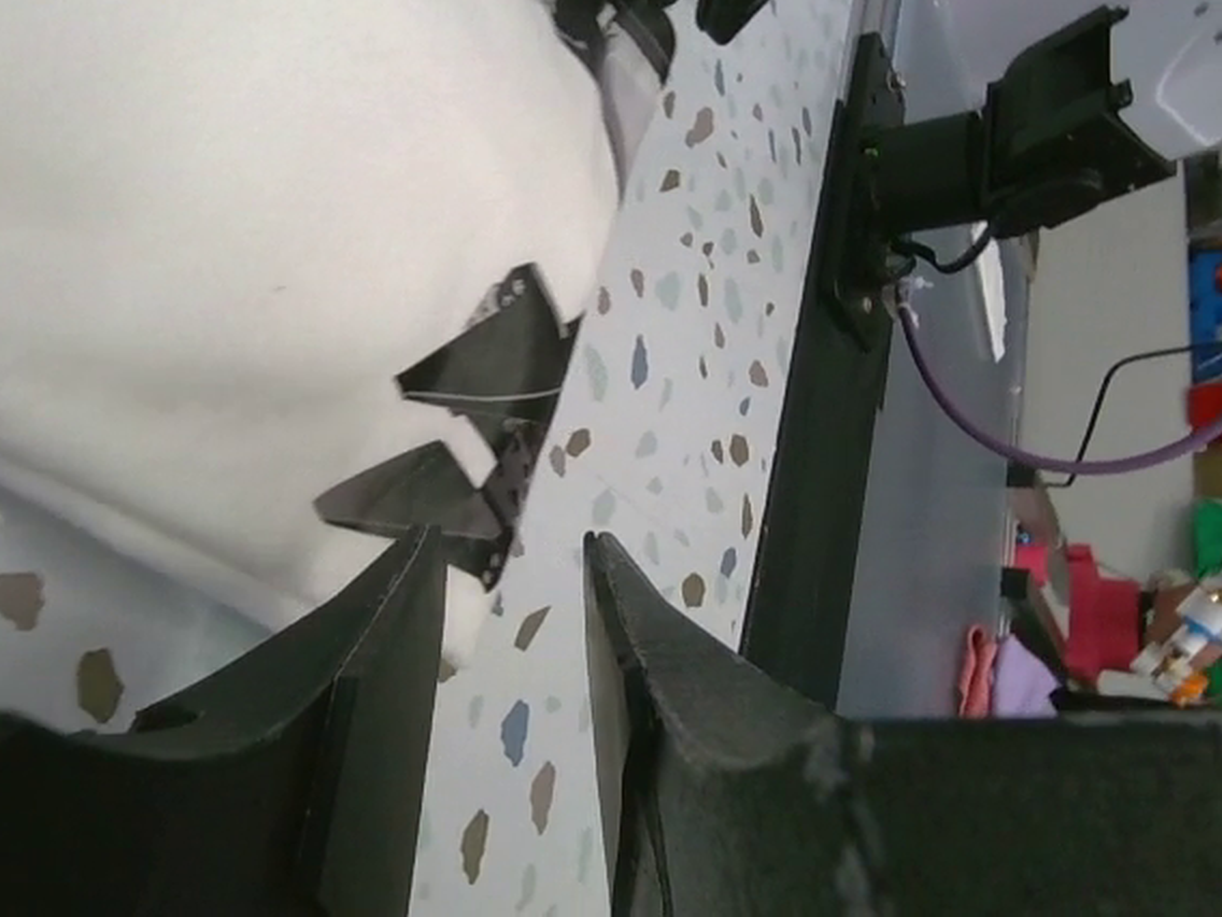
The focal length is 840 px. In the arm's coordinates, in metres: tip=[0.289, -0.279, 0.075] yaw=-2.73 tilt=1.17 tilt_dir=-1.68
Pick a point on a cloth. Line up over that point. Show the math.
Cloth: at (207, 151)
Where the gripper would land: (353, 533)
Offset right in the image ≈ -0.040 m
Offset up in the image ≈ 0.068 m
Image right, in the arm's axes = (cos(yaw), sin(yaw)) = (cos(-2.73), sin(-2.73)) = (-0.916, -0.400)
Image up, in the arm's axes = (-sin(yaw), cos(yaw)) = (0.400, -0.916)
Move = offset right × image right + offset up × image up = -0.040 × (-0.916, -0.400) + 0.068 × (0.400, -0.916) = (0.064, -0.046) m
Goal = tip + move = (0.289, -0.279) + (0.064, -0.046) = (0.353, -0.325) m
Distance to move = √(0.064² + (-0.046)²) = 0.079 m
Lined up before the move (within 0.02 m)? 0.079 ≥ 0.02, so no
